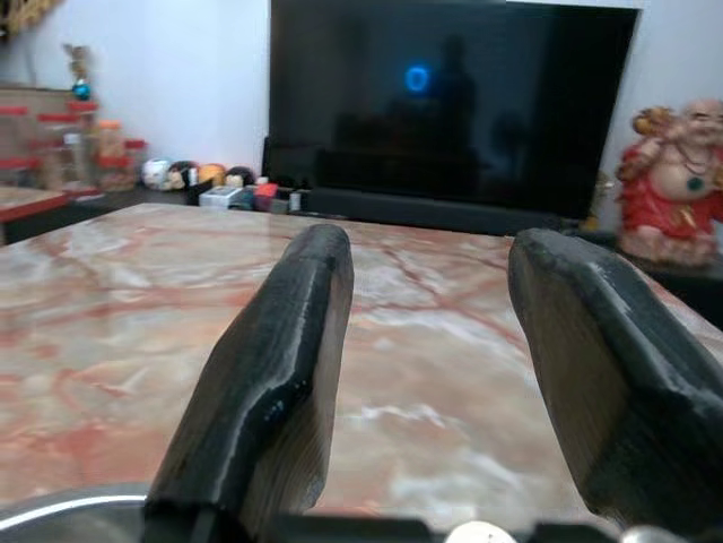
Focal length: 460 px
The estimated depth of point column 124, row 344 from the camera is 35 centimetres.
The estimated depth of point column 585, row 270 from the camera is 7 centimetres.
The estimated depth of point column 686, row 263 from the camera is 120 centimetres.
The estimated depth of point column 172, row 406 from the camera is 28 centimetres.
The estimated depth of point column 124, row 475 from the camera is 23 centimetres.
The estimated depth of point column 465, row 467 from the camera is 25 centimetres.
